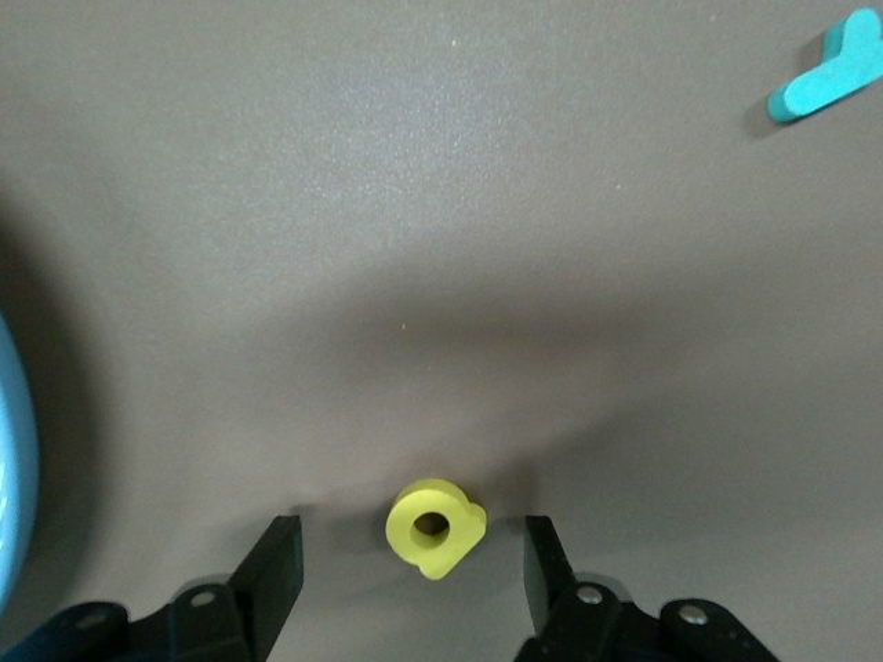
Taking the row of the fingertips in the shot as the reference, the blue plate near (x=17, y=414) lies above it.
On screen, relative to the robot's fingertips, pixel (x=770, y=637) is lower.
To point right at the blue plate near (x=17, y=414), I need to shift 9.1cm left and 4.7cm up.
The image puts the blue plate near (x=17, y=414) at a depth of 12.6cm.
